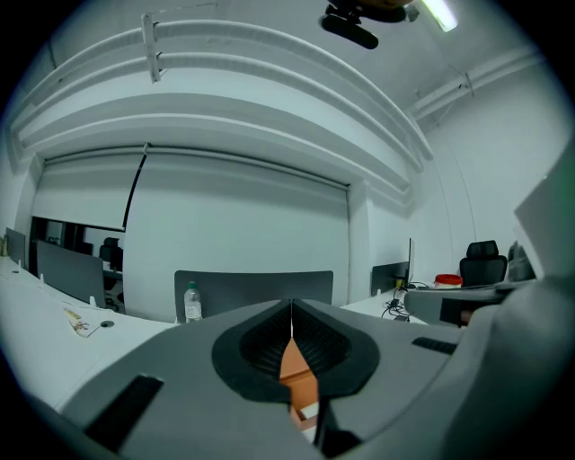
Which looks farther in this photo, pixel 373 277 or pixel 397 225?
pixel 397 225

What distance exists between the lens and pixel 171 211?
2.358ft

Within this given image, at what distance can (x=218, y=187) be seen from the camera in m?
0.862

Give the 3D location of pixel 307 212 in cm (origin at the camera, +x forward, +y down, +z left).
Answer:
(111.2, -16.0, -15.1)

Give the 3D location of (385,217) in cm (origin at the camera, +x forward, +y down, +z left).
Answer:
(129.0, -15.0, -104.0)

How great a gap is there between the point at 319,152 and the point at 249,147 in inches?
21.01

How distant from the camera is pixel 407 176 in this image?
146.8 centimetres

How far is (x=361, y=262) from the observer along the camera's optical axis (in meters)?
1.110

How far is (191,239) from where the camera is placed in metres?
0.753

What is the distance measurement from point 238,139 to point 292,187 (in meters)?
0.542

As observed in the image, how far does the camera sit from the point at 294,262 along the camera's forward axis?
39.46 inches

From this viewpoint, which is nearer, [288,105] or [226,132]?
[226,132]

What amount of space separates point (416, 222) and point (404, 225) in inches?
7.34

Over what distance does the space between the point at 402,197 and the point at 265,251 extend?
1956mm

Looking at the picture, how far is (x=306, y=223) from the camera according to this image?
3.591 ft

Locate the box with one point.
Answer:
[302,383]

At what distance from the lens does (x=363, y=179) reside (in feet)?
3.861
